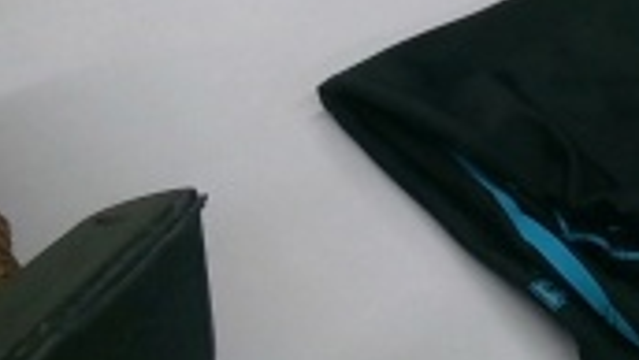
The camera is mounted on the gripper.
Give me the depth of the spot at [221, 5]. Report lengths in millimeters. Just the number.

352

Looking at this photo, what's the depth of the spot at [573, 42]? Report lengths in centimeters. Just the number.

31.0

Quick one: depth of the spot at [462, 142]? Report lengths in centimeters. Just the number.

25.8

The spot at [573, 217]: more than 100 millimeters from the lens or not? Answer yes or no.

yes

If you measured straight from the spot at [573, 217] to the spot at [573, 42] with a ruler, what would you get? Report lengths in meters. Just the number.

0.099

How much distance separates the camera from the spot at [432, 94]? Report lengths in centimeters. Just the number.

28.2

